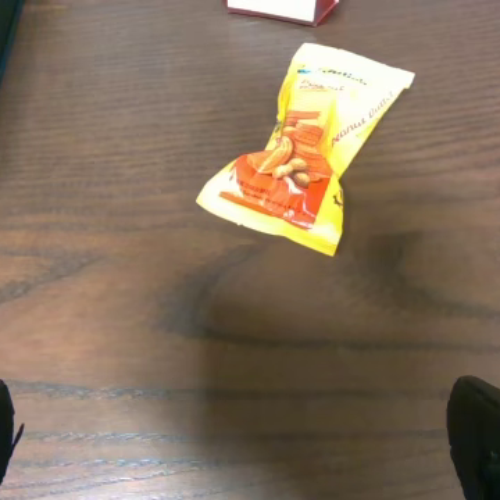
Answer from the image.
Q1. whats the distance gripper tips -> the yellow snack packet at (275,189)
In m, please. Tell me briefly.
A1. The yellow snack packet at (275,189) is 0.120 metres away.

